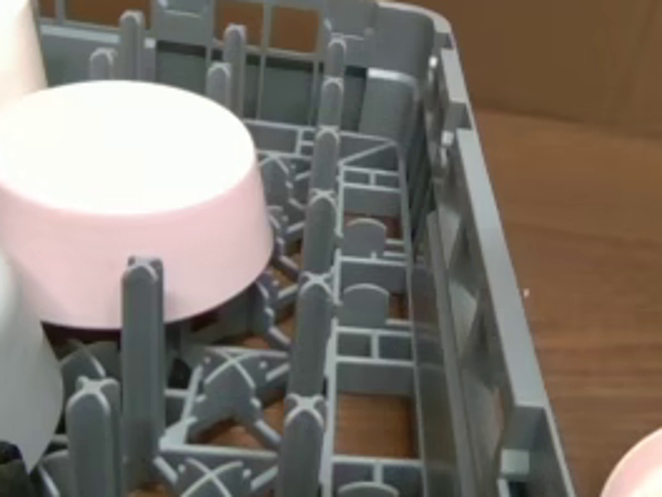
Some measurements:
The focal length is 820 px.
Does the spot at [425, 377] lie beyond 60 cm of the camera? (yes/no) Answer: No
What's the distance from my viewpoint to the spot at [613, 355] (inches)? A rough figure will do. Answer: Depth: 15 in.
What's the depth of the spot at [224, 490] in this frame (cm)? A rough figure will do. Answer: 26 cm, roughly.
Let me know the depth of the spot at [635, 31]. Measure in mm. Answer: 567 mm, roughly.
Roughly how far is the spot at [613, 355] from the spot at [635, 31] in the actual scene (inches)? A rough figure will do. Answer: It's about 11 in.
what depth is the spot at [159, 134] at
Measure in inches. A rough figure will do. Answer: 13 in.
